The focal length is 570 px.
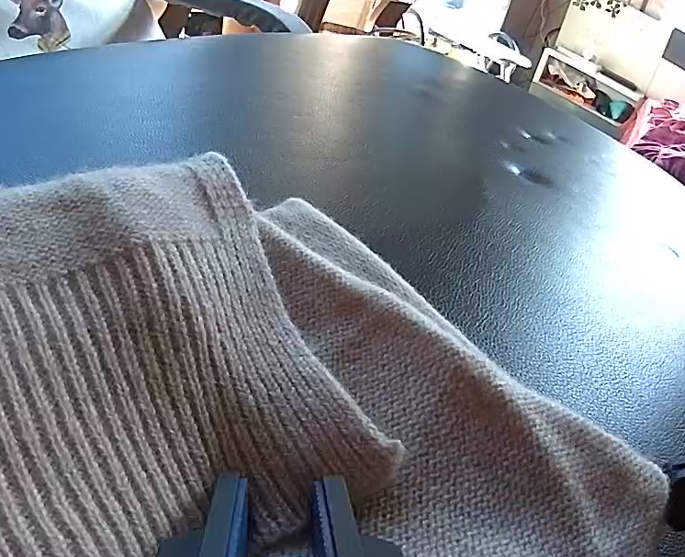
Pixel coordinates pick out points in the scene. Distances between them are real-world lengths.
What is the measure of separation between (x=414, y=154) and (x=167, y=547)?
0.336 m

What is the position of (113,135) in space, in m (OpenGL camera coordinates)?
(-0.126, 0.083, -0.291)

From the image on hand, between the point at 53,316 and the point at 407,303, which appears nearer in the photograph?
the point at 53,316

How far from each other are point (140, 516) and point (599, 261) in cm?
32.6

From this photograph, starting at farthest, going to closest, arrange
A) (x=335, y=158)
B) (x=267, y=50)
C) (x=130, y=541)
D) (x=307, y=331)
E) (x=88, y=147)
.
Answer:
1. (x=267, y=50)
2. (x=335, y=158)
3. (x=88, y=147)
4. (x=307, y=331)
5. (x=130, y=541)

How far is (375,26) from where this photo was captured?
1.479 meters

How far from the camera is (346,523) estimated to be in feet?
0.313

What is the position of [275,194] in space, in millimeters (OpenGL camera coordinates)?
(-34, 43, -281)

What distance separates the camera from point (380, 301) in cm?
15.9

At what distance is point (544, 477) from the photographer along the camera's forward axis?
0.420 ft

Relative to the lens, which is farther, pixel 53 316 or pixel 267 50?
pixel 267 50

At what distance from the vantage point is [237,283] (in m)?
0.144

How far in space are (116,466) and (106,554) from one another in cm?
1.9

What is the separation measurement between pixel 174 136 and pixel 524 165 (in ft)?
0.944

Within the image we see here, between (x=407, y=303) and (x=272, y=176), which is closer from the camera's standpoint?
(x=407, y=303)

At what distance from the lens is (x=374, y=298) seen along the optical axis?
16.0 centimetres

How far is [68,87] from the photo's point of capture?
0.337m

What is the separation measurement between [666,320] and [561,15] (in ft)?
9.526

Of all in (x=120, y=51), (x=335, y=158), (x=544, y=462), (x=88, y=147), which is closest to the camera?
(x=544, y=462)

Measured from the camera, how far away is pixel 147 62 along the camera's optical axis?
412mm

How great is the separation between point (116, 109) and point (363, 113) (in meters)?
0.192

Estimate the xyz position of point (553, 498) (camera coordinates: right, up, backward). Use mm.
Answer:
(54, -53, -125)

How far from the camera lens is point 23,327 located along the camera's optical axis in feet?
0.343
